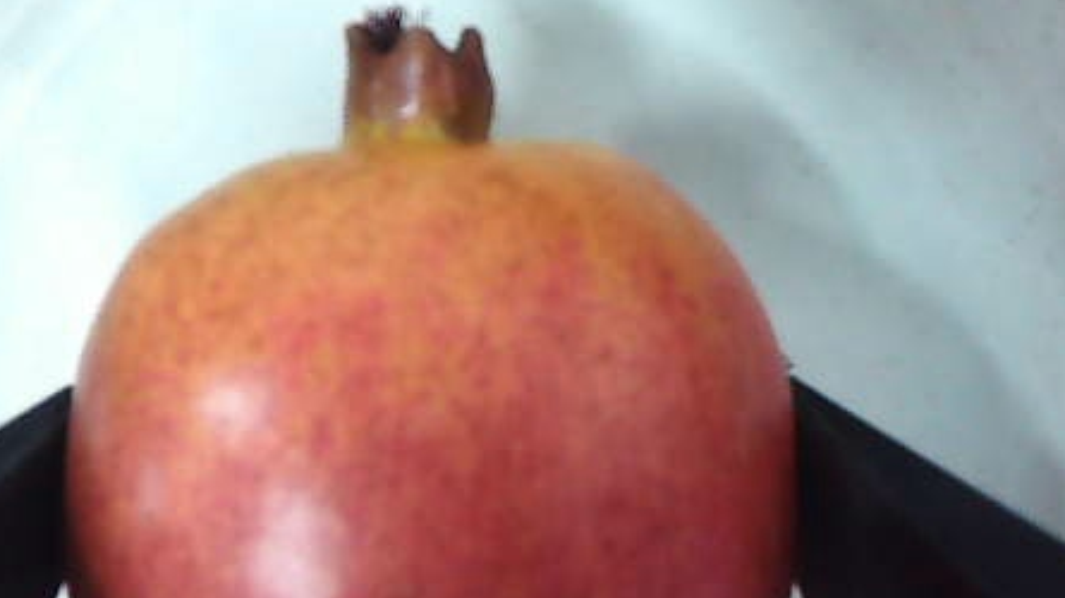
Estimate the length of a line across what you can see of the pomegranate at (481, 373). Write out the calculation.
Physical size ≈ 6.6 cm
Endpoints: (82, 373), (783, 373)
Apparent size = 783 - 82 = 701 px
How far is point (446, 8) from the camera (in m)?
0.163
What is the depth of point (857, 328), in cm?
14.8
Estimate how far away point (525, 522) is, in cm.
8.3
